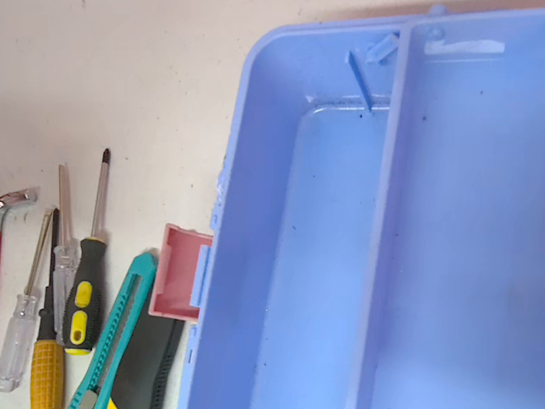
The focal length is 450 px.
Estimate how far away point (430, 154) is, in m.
0.205
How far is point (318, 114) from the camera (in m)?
0.312
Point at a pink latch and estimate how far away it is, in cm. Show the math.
Pixel: (182, 271)
Edge pixels: (172, 317), (190, 230)
Apparent size = √((190 - 172)² + (317 - 230)²) = 89 px
True size ≈ 4.7 cm
Depth = focal length × true size / apparent size = 450 × 4.7 / 89 = 23.8 cm
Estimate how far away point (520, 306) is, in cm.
18.2
